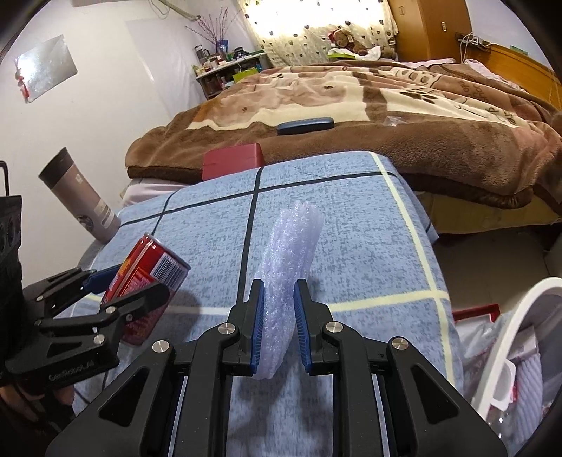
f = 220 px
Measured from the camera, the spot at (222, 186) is 299 millimetres away.
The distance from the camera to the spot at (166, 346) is 61 millimetres.
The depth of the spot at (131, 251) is 139 millimetres.
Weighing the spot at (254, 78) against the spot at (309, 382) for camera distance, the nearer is the spot at (309, 382).
